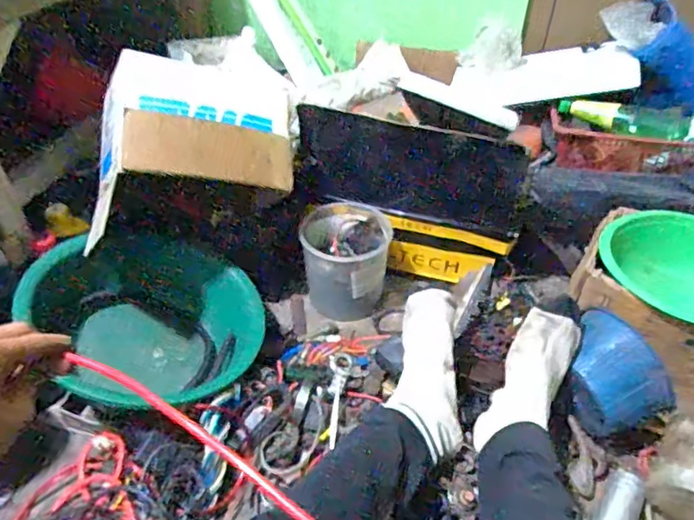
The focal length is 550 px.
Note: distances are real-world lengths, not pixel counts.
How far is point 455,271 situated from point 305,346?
1.106ft

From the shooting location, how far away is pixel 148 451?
0.723 m

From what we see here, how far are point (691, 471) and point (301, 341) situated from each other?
60.8 cm

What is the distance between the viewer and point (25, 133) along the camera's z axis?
834 millimetres

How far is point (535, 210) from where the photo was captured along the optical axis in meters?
1.033

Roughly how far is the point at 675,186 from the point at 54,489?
3.733ft

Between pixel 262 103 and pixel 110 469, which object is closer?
pixel 110 469

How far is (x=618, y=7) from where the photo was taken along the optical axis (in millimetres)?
970

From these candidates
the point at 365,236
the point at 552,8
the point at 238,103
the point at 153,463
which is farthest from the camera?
the point at 552,8

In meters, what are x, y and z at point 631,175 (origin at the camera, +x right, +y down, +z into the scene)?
(0.527, -0.157, 1.017)

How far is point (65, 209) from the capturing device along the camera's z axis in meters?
0.940

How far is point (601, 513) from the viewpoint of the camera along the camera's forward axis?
29.35 inches

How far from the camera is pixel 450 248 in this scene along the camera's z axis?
1.079 m

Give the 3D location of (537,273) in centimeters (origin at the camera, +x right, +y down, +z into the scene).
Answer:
(36.2, 2.5, 104.2)

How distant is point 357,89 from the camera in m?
1.138

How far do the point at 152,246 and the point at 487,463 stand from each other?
59.4cm

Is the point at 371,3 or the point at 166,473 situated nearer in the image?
the point at 166,473

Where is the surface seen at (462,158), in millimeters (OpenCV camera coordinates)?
(218, -191, 1036)

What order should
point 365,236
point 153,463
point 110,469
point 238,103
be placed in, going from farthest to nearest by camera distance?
point 365,236 > point 238,103 > point 110,469 > point 153,463

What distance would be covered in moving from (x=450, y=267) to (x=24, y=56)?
79.4cm

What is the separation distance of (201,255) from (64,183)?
0.846ft

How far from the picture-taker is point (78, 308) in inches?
32.63

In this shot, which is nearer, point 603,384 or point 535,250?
point 603,384
